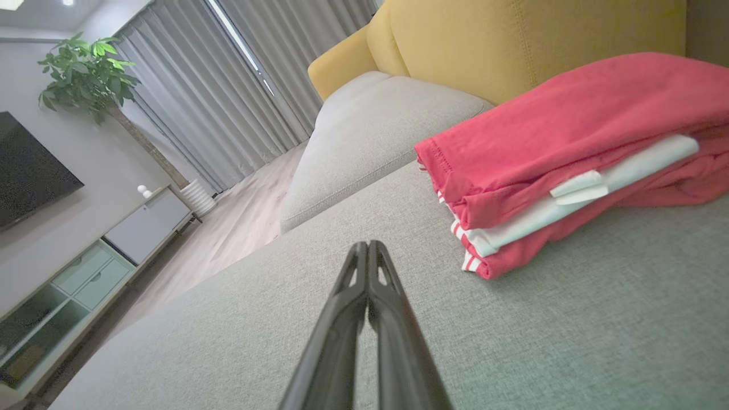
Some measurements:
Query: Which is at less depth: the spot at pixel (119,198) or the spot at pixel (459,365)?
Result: the spot at pixel (459,365)
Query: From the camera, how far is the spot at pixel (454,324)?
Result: about 0.6 feet
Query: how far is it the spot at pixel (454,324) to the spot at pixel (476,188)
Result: about 0.3 feet
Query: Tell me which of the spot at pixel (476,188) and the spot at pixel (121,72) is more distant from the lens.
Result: the spot at pixel (121,72)
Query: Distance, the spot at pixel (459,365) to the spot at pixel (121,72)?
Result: about 12.4 feet
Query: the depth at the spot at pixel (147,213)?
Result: about 7.7 feet
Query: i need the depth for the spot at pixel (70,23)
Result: about 8.8 feet
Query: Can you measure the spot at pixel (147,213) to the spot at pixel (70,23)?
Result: about 7.7 feet
